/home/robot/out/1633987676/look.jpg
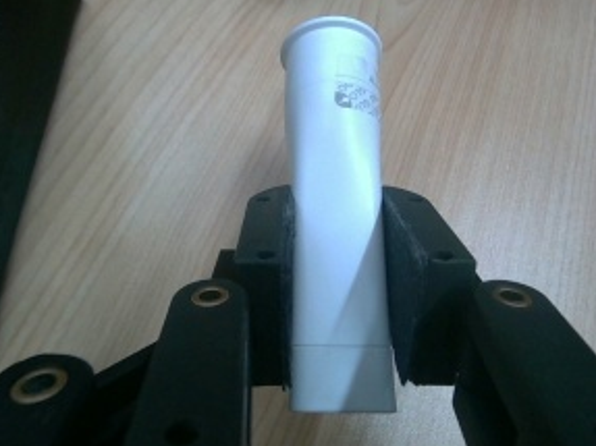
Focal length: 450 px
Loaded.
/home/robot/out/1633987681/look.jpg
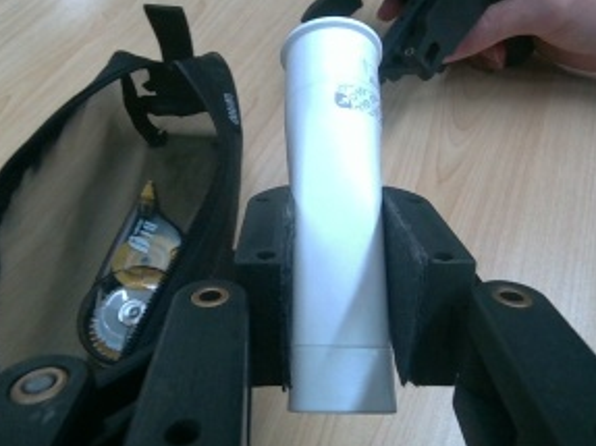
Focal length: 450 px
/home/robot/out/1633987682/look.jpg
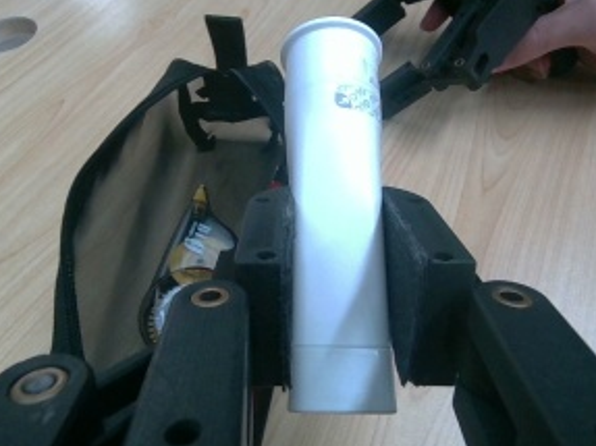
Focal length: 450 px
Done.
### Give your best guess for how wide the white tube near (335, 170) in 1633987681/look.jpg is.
Maybe 0.7 inches.

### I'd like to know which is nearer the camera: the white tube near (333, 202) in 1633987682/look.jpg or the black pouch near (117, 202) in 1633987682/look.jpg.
The white tube is the nearer one.

